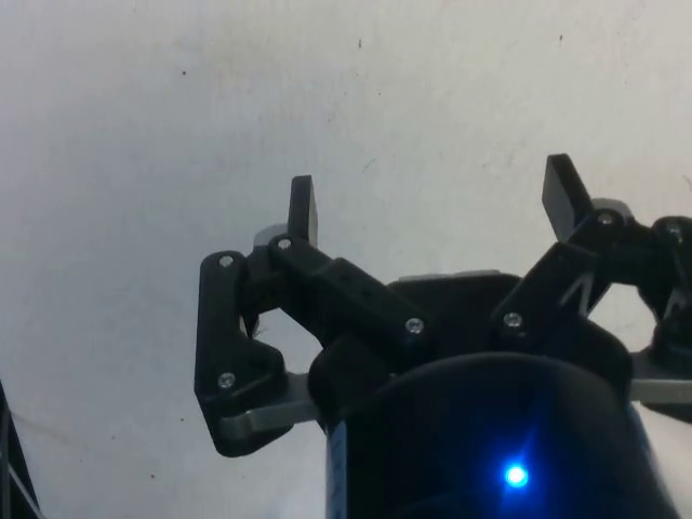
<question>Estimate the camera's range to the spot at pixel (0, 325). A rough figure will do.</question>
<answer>Looks like 0.54 m.</answer>
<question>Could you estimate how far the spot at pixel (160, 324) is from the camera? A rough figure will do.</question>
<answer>0.54 m from the camera.</answer>
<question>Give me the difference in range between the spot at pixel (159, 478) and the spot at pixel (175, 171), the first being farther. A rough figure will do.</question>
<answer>Estimated 0.19 m.</answer>
